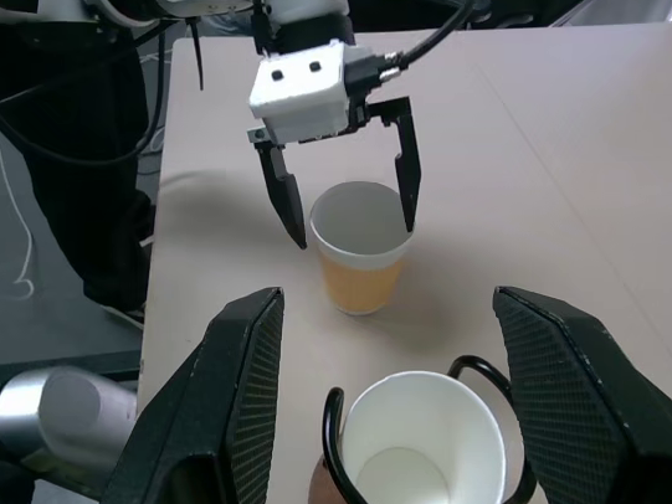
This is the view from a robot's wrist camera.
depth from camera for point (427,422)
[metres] 0.270 metres.
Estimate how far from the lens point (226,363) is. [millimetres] 71 millimetres.
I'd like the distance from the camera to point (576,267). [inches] 16.9 inches.
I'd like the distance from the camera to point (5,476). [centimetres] 37.8 centimetres.
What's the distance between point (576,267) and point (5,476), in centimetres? 49.5 centimetres.
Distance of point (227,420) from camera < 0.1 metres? Yes.
